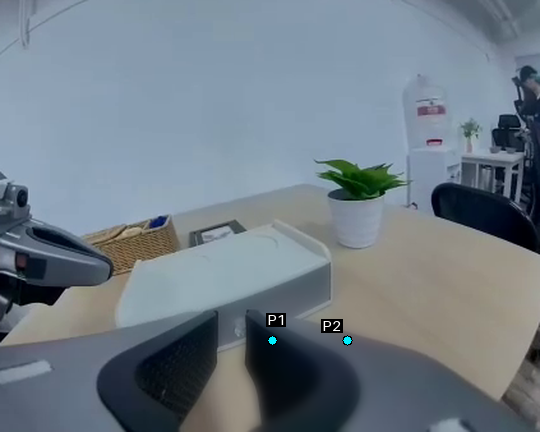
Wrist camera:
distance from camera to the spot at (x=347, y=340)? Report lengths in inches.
2.9 in

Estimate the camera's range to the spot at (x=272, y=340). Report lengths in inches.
3.1 in

